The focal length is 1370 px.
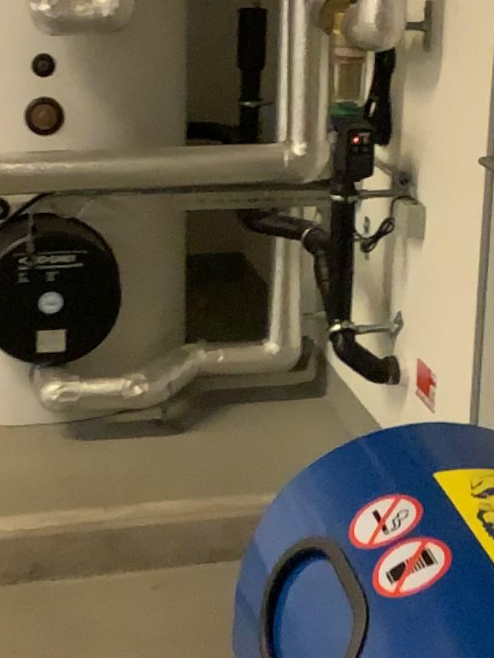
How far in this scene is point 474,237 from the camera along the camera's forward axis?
2.95 meters

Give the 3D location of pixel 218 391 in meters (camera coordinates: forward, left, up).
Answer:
(4.09, 0.09, -0.18)

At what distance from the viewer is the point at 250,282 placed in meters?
4.79

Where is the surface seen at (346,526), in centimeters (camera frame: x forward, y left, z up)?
(122, -9, -17)

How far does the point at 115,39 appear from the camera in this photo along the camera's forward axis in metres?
3.67

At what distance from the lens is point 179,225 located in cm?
407

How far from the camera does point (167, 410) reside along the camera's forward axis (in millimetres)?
3991

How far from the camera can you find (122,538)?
10.4 ft

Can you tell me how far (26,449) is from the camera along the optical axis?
3772mm

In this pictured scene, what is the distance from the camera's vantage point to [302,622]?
1.17 m

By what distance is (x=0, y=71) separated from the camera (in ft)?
11.7
